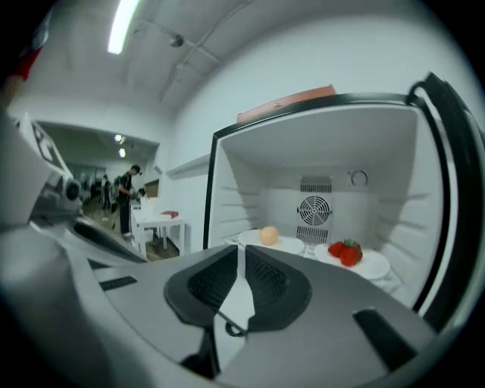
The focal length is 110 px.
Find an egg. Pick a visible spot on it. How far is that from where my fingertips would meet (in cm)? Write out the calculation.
Where the fingertips would meet: at (234, 244), depth ≈ 10.7 cm
Egg: at (269, 236), depth ≈ 23.7 cm
Ahead = object depth - fingertip depth = 23.7 - 10.7 = 13.0 cm
Right of the fingertips ≈ 6.8 cm
Down from the fingertips ≈ 4.8 cm
Distance = √(ahead² + right² + down²) = √(13.0² + 6.8² + 4.8²) = 15.4 cm
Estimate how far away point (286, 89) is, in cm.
59.2
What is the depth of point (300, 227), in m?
0.310
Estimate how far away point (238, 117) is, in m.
0.280
